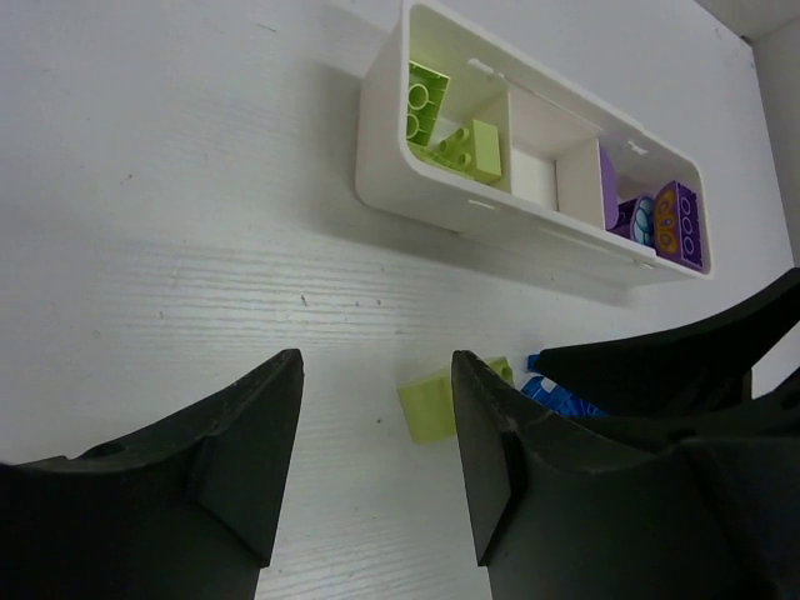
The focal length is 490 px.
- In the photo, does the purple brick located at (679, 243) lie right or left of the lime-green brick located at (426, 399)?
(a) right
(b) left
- a
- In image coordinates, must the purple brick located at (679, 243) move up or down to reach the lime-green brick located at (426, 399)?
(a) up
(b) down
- b
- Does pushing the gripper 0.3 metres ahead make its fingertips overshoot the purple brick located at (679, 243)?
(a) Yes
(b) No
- a
